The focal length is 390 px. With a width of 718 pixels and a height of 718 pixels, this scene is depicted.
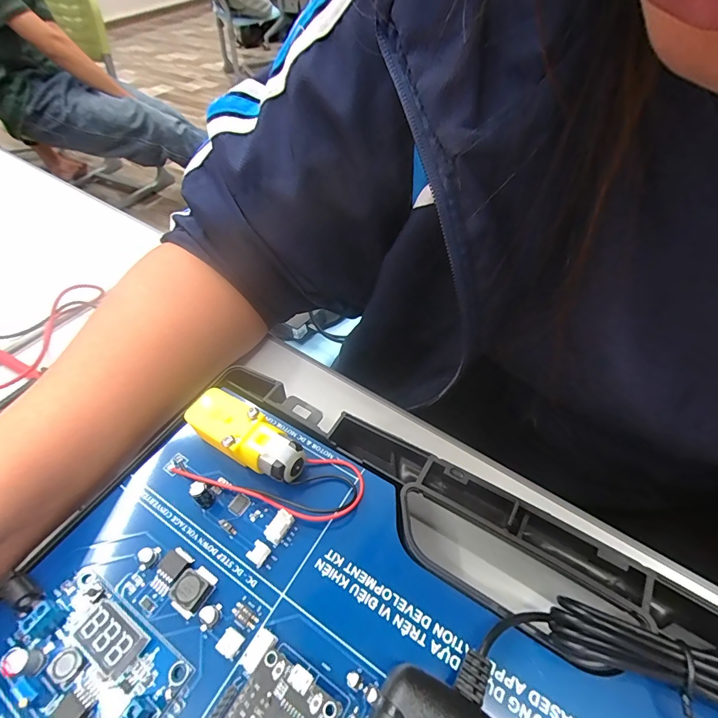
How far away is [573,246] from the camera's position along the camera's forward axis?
0.560 ft

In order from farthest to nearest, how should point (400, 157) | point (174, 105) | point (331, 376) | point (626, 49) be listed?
point (174, 105) → point (331, 376) → point (400, 157) → point (626, 49)

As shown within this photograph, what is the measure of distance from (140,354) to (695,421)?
11.79 inches

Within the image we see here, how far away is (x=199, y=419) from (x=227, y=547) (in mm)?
61

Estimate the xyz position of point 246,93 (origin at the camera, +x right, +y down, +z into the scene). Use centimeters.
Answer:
(-6.3, -14.8, 21.8)

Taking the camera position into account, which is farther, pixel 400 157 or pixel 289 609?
pixel 400 157

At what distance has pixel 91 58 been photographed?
1.297m

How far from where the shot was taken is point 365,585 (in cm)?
16.3

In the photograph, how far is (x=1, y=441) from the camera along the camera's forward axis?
6.47 inches

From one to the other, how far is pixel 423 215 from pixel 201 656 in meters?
0.208

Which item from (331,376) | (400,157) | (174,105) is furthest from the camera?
(174,105)

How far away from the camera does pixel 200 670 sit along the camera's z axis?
0.146 metres

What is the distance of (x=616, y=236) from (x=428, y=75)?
10.2cm

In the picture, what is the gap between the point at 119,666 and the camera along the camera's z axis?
14.6 centimetres

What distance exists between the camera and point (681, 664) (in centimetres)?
13.1

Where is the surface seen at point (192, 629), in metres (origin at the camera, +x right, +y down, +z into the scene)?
(-0.066, 0.107, 0.154)

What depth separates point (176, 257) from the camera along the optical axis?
0.246 metres

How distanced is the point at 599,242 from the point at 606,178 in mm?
27

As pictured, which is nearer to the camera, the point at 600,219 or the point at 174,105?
the point at 600,219

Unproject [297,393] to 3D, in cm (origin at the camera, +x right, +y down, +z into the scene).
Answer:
(-4.3, 2.4, 27.6)

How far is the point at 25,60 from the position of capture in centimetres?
110.7

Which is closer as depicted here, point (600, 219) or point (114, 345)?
point (600, 219)

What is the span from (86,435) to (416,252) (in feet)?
0.619
